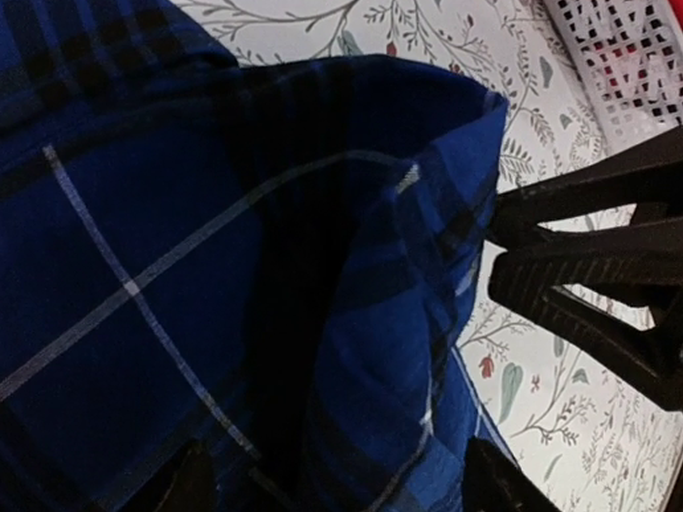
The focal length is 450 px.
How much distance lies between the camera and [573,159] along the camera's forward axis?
294 mm

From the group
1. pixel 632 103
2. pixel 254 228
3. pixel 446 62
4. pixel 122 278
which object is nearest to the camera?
pixel 122 278

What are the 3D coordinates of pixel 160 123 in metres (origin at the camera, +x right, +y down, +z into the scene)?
(-0.046, -0.034, 0.106)

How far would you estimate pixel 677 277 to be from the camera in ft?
0.285

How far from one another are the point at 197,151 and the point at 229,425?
0.079m

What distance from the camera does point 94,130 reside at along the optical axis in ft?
0.317

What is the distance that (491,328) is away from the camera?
215 mm

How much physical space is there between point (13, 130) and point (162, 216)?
0.046 m

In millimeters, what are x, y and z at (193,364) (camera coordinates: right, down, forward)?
(-40, 30, 117)

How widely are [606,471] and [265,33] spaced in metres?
0.381

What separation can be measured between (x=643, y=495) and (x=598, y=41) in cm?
43.7

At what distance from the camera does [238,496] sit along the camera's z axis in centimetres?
12.5

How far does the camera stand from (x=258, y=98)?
110 mm

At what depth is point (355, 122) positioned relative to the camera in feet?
0.410

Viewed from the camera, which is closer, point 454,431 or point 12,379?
point 12,379

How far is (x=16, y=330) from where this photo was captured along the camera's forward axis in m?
0.085

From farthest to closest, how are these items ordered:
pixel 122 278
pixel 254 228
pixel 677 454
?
pixel 677 454, pixel 254 228, pixel 122 278

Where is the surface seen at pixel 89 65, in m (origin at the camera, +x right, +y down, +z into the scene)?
(-0.060, -0.045, 0.089)

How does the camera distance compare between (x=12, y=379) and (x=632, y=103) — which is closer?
(x=12, y=379)

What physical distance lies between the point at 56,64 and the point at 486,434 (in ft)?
0.704

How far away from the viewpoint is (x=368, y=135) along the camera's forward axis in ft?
0.419

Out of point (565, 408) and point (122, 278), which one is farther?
point (565, 408)

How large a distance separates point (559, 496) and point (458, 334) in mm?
229
